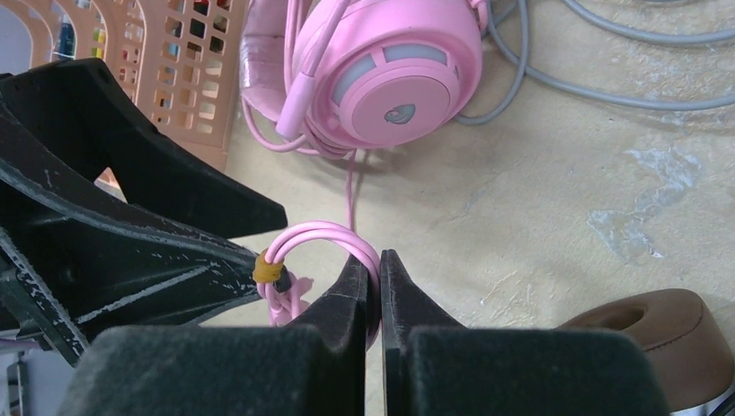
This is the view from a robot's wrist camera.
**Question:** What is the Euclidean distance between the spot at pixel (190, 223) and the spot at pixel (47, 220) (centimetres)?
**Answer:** About 7.7 cm.

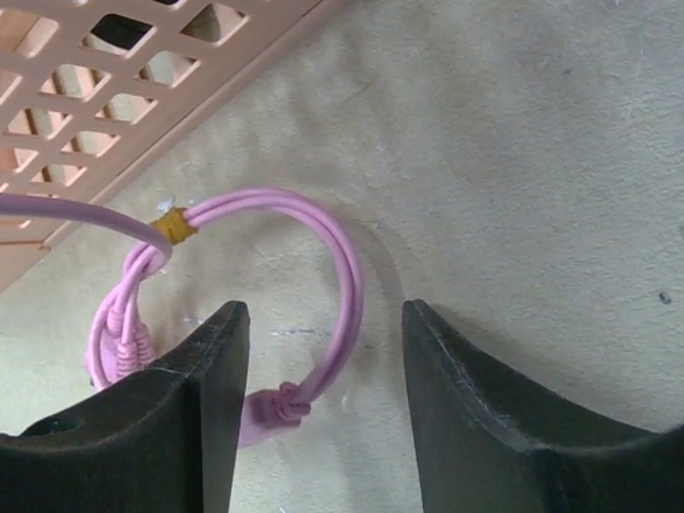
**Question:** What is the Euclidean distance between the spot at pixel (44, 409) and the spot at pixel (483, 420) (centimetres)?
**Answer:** About 24.1 cm.

